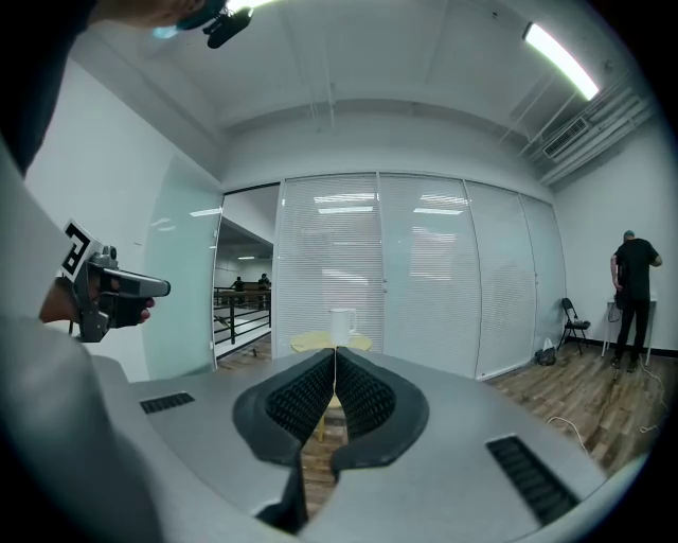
Need depth of the kettle @ (342, 325) from the camera. (Unit: meters) Leave out the unit. Answer: 1.12
depth from camera for the spot at pixel (253, 339)
(Unit: meters) Leave out the unit. Answer: 2.88
Does the gap between the lens and the spot at pixel (433, 334) exceed 3.1 metres? True or false? Answer: false
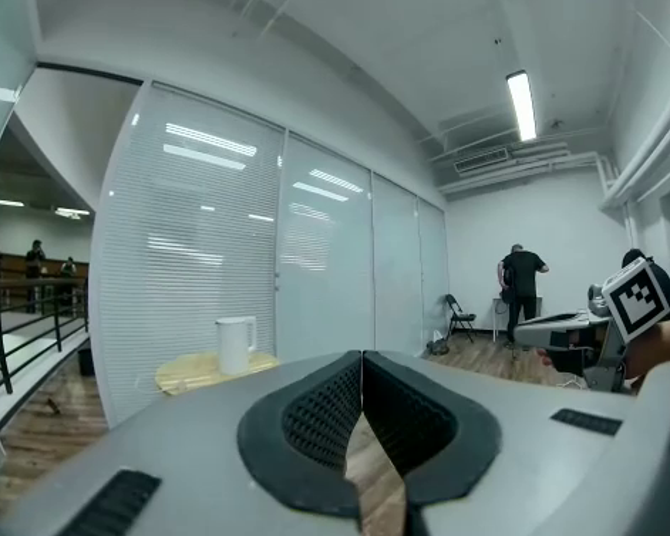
Need depth of the kettle @ (235, 346) from the camera. (Unit: meters) Leave out the unit. Answer: 0.97
depth from camera for the spot at pixel (544, 371)
(Unit: meters) Leave out the unit. Answer: 1.68
Does the gap between the lens and the spot at pixel (369, 340) exceed 1 metre? True or false? Answer: true
